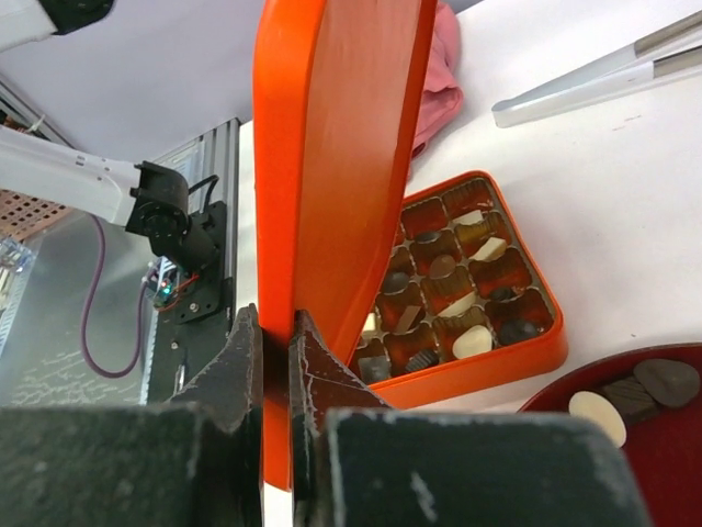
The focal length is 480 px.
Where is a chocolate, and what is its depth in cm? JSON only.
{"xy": [669, 379], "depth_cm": 31.1}
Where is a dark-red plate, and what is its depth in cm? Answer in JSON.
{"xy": [689, 447], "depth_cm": 30.1}
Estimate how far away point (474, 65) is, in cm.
60.9
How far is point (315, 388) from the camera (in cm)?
8.4
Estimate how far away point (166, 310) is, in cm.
63.2
